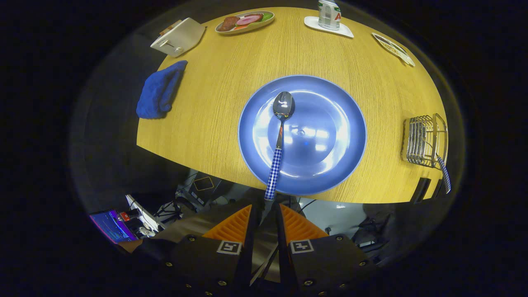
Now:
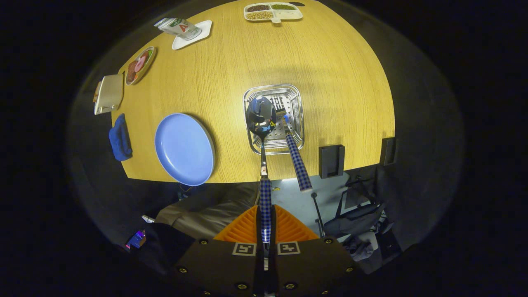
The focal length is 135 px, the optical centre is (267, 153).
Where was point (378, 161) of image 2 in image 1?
[430, 197]
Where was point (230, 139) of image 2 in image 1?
[376, 148]
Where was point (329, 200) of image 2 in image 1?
hidden
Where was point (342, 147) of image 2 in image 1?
[429, 180]
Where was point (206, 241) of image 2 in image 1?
on the gripper
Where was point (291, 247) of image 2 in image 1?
on the gripper
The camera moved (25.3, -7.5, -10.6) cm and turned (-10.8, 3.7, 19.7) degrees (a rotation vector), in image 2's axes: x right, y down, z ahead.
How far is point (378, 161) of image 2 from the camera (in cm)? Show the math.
Same point in image 1: (430, 197)
Lens distortion: too large to triangulate
Depth by eye ≈ 26.6 cm
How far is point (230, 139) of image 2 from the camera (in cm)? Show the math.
Same point in image 1: (376, 148)
Lens distortion: too large to triangulate
Depth by eye ≈ 29.9 cm
